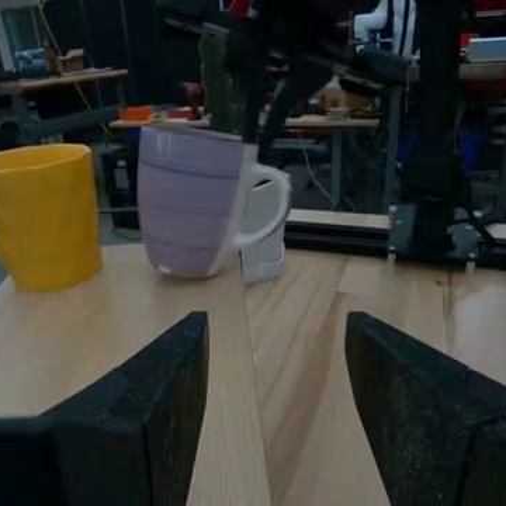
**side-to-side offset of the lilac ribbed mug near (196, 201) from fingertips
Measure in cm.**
4.4 to the left

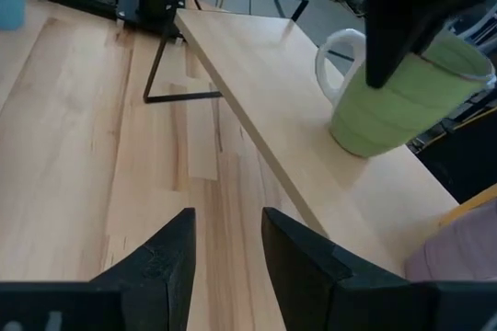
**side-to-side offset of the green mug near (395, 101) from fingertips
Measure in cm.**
14.0 to the right

